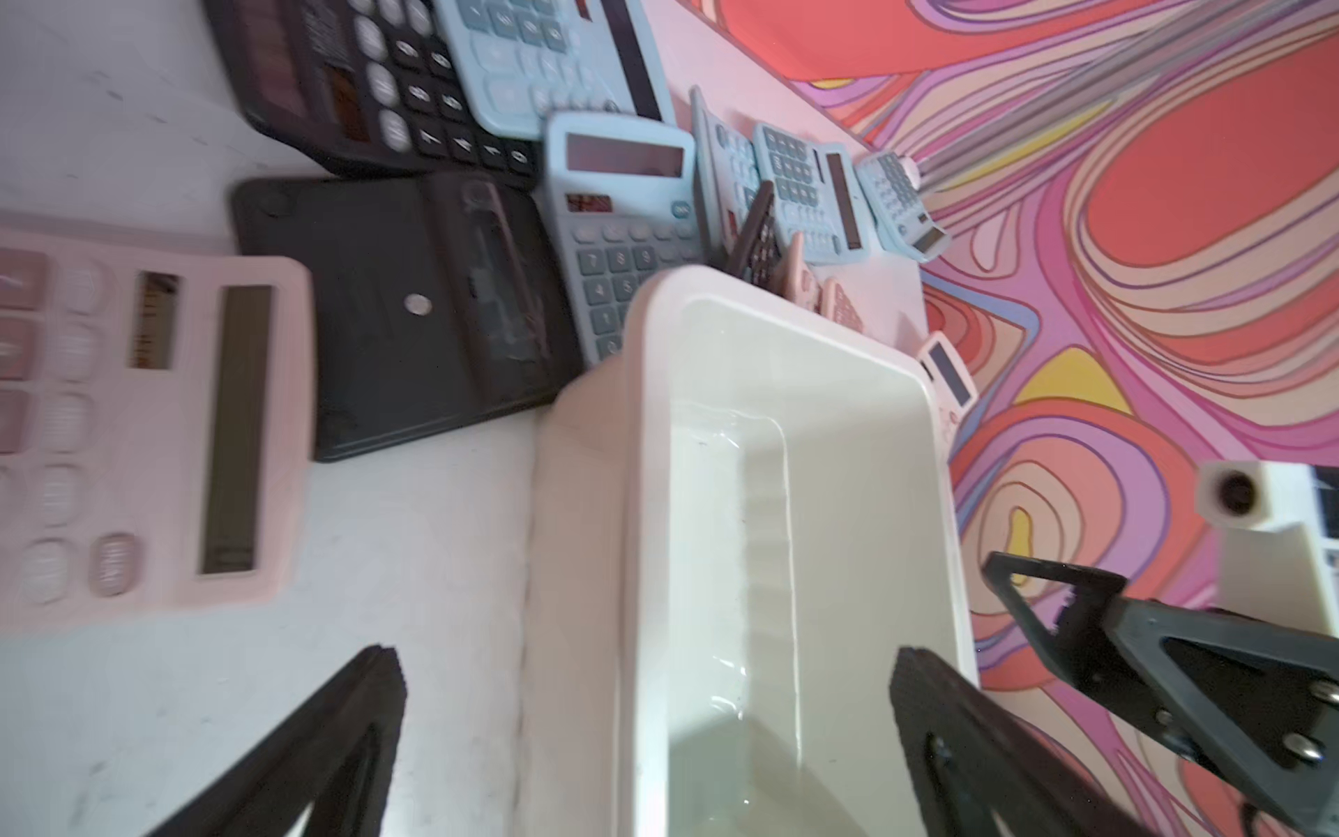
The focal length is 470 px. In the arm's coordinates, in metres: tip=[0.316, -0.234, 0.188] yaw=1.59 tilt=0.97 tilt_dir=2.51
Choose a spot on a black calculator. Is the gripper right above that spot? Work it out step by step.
Black calculator: at (341, 71)
Going straight down, the gripper lands at: (429, 598)
Gap right in the image ≈ -0.070 m
Gap up in the image ≈ 0.220 m
Image right, in the arm's axes = (cos(yaw), sin(yaw)) = (cos(1.59), sin(1.59)) = (-0.019, 1.000)
Image up, in the arm's axes = (-sin(yaw), cos(yaw)) = (-1.000, -0.019)
Move = gap right × image right + gap up × image up = -0.070 × (-0.019, 1.000) + 0.220 × (-1.000, -0.019) = (-0.219, -0.074) m
New position = tip + move = (0.316, -0.234) + (-0.219, -0.074) = (0.097, -0.308) m
Distance to move = √((-0.219)² + (-0.074)²) = 0.231 m
Lined up (within 0.02 m)? 0.231 ≥ 0.02, so no
